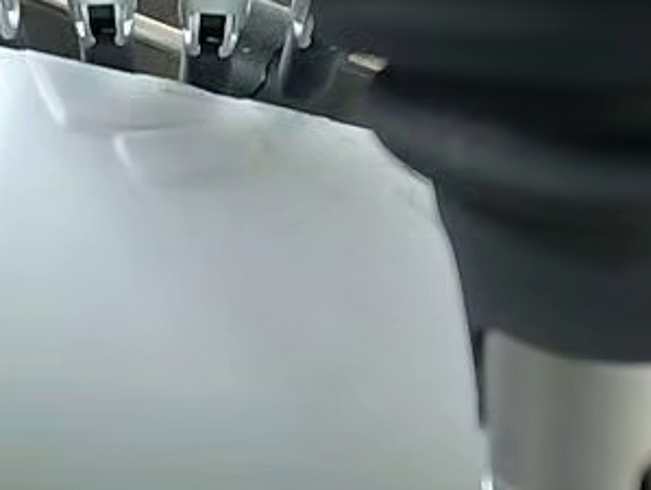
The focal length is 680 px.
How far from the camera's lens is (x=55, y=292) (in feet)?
0.308

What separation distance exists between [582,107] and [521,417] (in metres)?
0.033

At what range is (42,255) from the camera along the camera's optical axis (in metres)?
0.094

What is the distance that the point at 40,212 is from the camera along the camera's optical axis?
9.5 centimetres

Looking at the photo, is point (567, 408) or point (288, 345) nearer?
point (567, 408)

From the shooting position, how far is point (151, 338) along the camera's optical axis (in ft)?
0.324

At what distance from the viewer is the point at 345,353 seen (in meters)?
0.111

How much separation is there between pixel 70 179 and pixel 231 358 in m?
0.037

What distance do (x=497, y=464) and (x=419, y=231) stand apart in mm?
51

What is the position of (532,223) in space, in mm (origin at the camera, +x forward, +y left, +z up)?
(55, -15, 2)

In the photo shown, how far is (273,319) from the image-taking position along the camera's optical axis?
0.106 meters

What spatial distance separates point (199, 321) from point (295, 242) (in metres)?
0.021

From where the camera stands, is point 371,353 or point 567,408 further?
point 371,353

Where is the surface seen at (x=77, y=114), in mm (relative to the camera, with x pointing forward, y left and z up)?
(104, 40, 21)

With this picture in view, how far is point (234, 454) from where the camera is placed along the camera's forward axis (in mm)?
104

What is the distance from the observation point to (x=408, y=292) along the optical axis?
118 millimetres

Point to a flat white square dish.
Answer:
[190, 312]

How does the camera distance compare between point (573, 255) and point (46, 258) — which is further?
point (46, 258)
